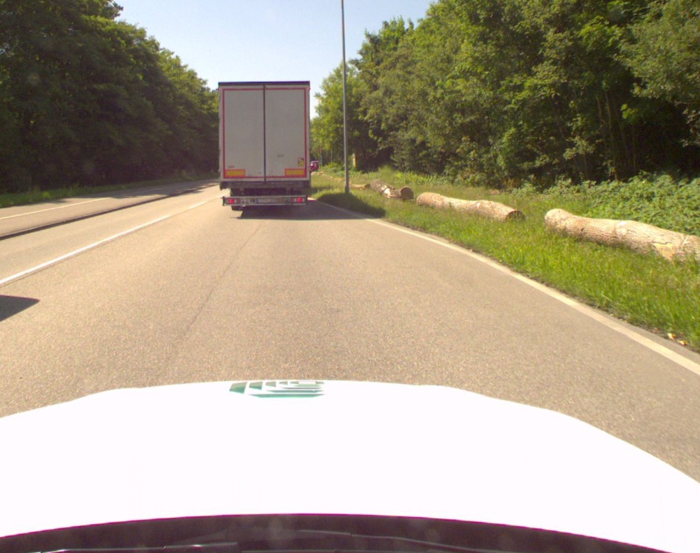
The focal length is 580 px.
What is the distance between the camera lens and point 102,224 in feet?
51.2

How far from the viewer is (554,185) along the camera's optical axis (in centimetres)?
2151

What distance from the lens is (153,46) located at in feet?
163

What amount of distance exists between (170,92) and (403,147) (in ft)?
100.0

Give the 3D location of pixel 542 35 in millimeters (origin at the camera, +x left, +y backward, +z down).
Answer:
(-6242, -19031, -7762)

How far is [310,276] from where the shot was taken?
792 cm

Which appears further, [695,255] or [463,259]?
[463,259]

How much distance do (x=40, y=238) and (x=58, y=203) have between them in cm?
1168

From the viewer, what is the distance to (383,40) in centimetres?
5256

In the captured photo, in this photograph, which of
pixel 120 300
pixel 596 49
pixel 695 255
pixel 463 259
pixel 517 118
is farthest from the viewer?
pixel 517 118

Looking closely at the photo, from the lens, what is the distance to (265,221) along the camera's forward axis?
15.3 metres

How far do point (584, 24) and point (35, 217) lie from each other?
17.8 metres

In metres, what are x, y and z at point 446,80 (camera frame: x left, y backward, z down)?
(-4.40, -26.65, -8.92)

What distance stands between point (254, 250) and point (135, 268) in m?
2.24

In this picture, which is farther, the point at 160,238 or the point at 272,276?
the point at 160,238

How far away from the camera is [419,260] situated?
9123mm

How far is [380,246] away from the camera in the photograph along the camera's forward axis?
1065 centimetres

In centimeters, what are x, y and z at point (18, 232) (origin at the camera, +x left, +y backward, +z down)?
(862, -1423, -103)

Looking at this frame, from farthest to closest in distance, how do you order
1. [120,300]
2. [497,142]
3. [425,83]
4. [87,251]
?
[425,83]
[497,142]
[87,251]
[120,300]

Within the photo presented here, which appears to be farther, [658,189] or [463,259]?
[658,189]

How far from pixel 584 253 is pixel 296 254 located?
4.16 m

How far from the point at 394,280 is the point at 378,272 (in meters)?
0.54

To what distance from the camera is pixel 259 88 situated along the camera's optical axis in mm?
15015
